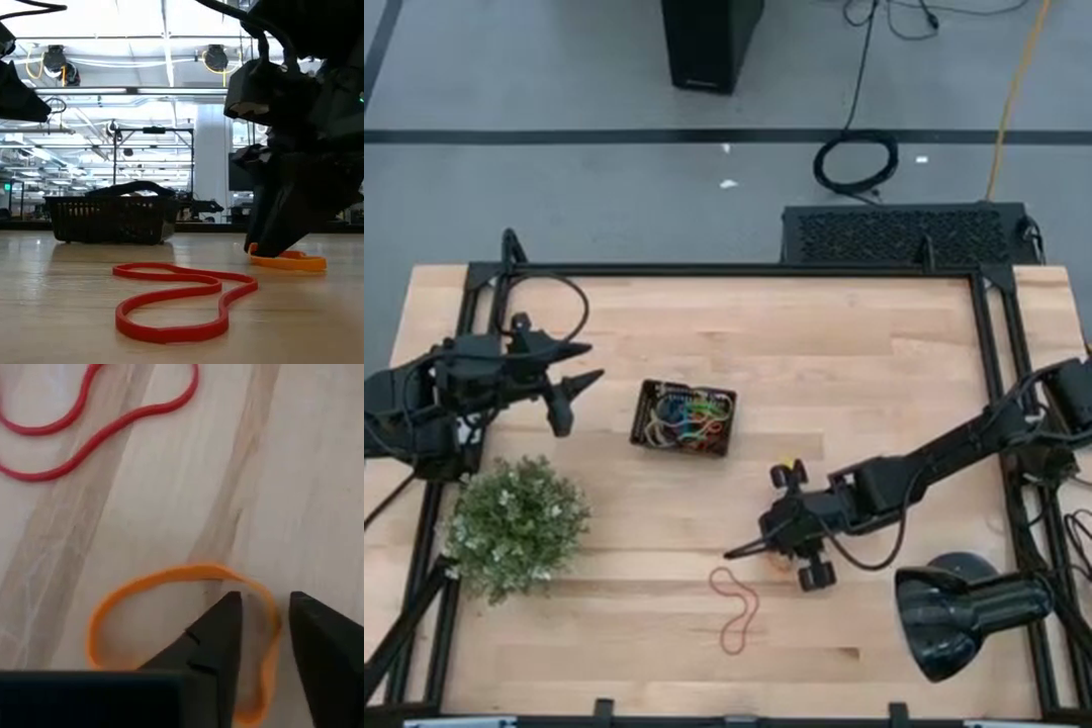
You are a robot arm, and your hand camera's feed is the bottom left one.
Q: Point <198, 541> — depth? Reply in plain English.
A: It's about 11.5 centimetres away.
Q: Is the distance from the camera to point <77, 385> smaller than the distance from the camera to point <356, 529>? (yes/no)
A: no
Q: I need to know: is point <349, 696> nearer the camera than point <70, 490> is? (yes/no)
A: yes
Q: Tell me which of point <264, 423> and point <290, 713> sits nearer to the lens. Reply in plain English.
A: Pretty sure it's point <290, 713>.
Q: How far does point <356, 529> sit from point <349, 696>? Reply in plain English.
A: Approximately 7.1 centimetres.
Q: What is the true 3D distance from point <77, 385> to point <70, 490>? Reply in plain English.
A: About 4.3 centimetres, straight-line.
